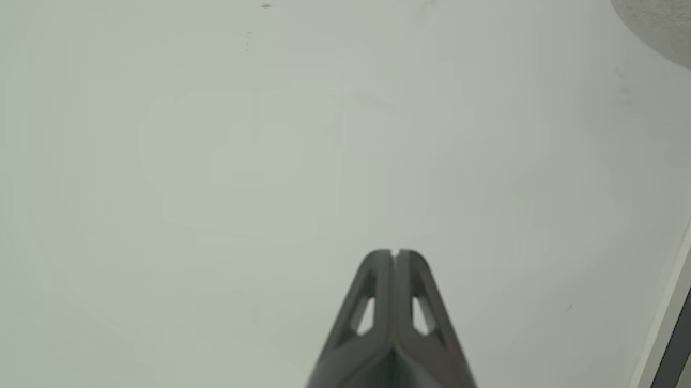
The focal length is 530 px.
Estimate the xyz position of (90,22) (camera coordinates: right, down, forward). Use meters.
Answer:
(-0.258, -0.172, 0.562)

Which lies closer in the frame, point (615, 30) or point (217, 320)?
point (615, 30)

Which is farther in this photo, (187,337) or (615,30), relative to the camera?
(187,337)

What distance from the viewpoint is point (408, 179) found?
60.3cm

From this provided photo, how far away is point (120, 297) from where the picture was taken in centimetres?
67.6

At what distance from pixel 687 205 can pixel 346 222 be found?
1.390 ft

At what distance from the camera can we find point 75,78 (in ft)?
1.913

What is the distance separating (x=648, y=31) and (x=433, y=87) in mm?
244

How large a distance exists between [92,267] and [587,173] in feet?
2.012

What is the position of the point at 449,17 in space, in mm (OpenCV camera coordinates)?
(107, -182, 541)

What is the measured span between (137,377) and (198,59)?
443 millimetres

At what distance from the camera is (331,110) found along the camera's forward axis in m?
0.580

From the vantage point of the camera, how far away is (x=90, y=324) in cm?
69.3

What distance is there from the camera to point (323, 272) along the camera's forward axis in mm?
651

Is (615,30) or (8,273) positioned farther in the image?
(8,273)

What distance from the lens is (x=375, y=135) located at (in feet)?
1.926

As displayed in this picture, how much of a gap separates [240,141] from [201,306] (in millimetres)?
228

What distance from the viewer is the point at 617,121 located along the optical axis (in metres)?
0.568

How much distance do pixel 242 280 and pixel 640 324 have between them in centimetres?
53.7

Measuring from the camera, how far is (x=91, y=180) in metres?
0.622

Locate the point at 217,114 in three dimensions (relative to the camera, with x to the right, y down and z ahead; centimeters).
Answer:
(-13.9, -8.5, 58.9)
